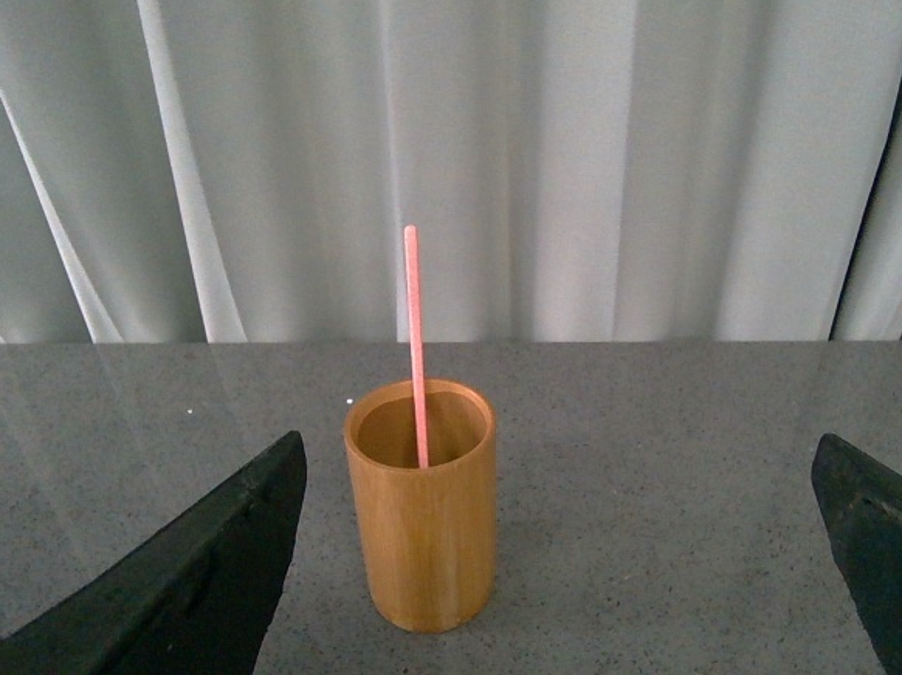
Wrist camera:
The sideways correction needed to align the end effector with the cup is 46mm left.
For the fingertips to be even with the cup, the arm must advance 148mm.
